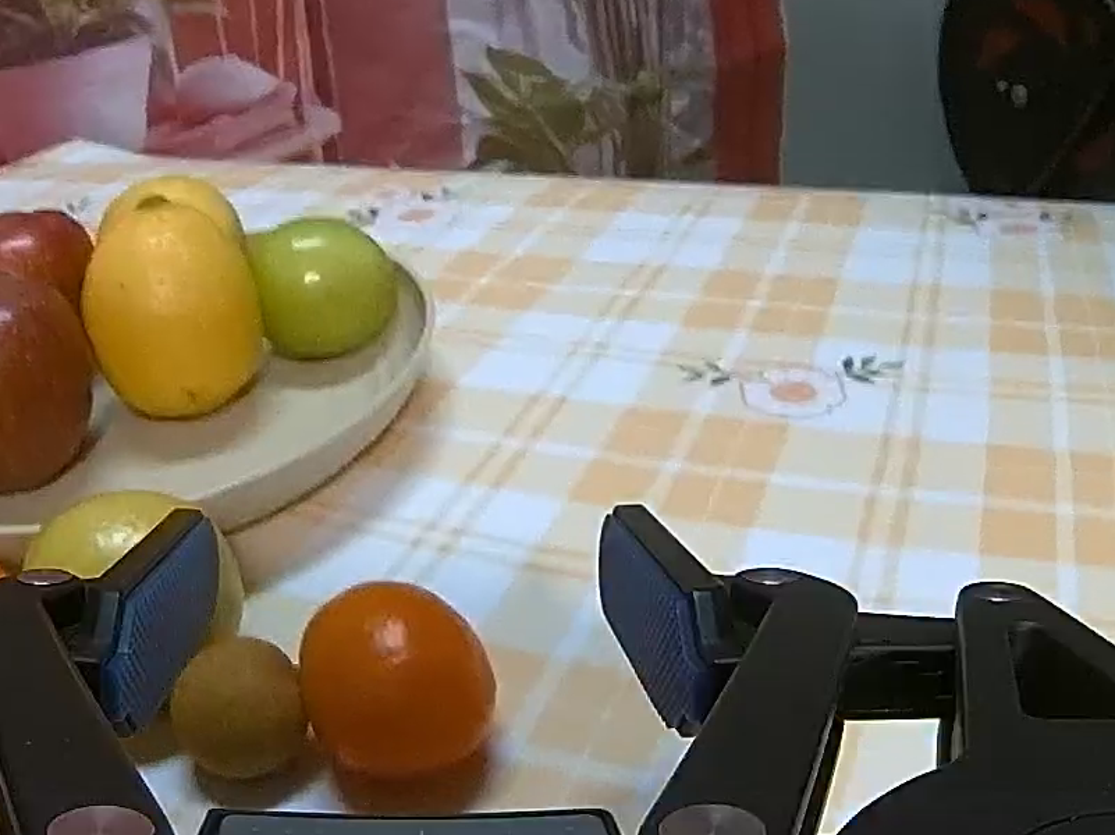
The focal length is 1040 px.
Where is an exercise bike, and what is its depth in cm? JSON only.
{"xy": [1110, 61], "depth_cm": 100.6}
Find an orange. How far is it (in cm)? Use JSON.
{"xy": [398, 684], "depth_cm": 17.2}
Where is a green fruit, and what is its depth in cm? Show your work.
Pixel: (320, 274)
Edge pixels: (312, 217), (342, 353)
Size in the image = sqrt((342 - 312)**2 + (353 - 217)**2) = 139 px
True size ~ 4.5 cm
Distance = focal length * true size / size in the image = 1040 * 4.5 / 139 = 33.7 cm
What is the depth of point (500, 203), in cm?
48.4
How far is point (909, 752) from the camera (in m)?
0.157
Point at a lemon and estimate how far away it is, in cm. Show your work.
Pixel: (174, 319)
Edge pixels: (142, 204), (200, 415)
Size in the image = sqrt((200 - 142)**2 + (415 - 204)**2) = 219 px
True size ~ 6.5 cm
Distance = focal length * true size / size in the image = 1040 * 6.5 / 219 = 30.9 cm
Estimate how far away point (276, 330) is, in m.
0.329
